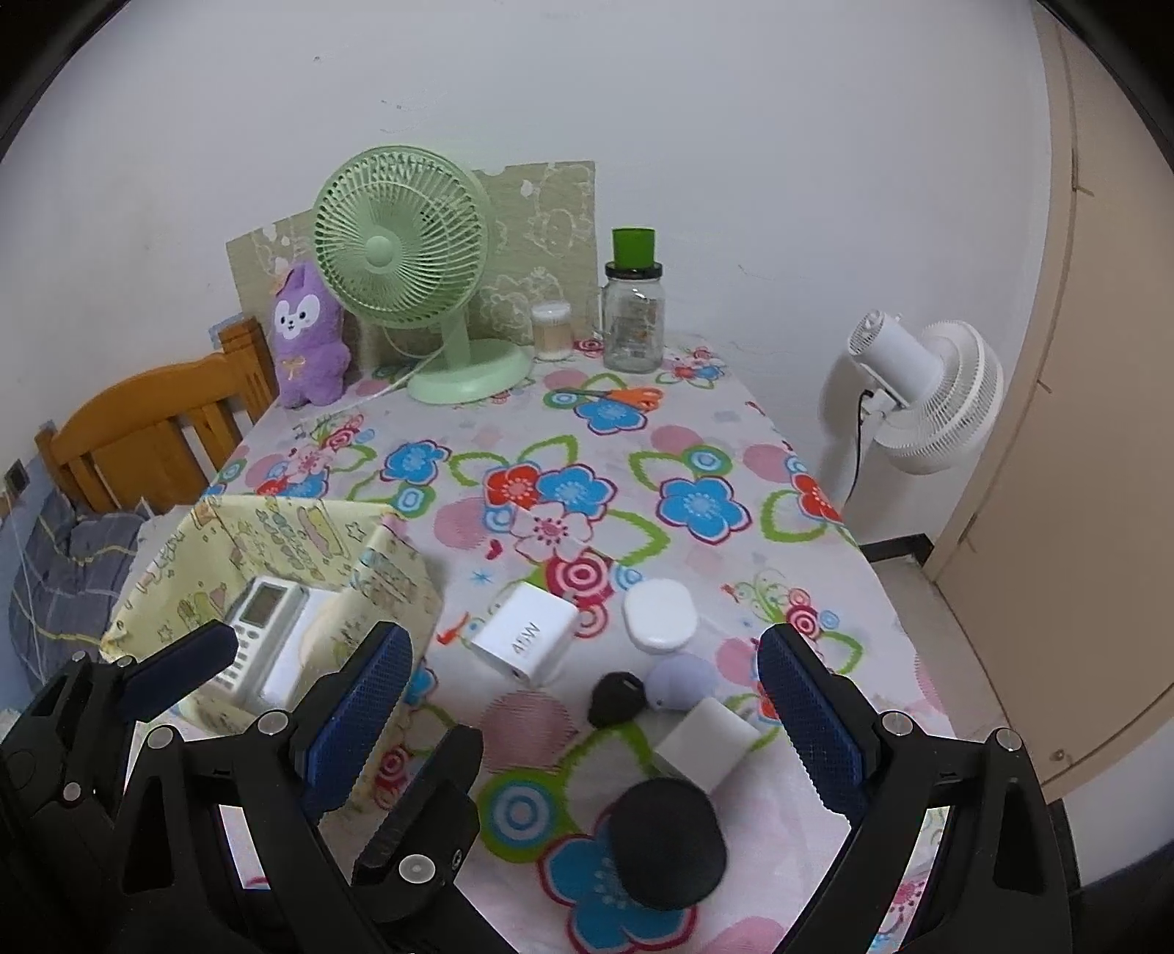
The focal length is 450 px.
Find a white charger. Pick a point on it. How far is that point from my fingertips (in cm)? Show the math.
Where the fingertips would meet: pixel (586, 627), depth ~ 12.9 cm
White charger: pixel (523, 644), depth ~ 25.6 cm
Ahead = object depth - fingertip depth = 25.6 - 12.9 = 12.7 cm
Right of the fingertips ~ -3.6 cm
Down from the fingertips ~ 4.7 cm
Distance = sqrt(ahead**2 + right**2 + down**2) = sqrt(12.7**2 + (-3.6)**2 + 4.7**2) = 14.0 cm
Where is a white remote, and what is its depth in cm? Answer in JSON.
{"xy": [254, 624], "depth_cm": 25.9}
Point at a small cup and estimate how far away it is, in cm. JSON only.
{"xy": [552, 331], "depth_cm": 59.1}
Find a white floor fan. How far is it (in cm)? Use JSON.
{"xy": [925, 397], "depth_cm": 55.2}
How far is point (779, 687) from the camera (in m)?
0.096
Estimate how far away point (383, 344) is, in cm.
64.2
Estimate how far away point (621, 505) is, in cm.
38.1
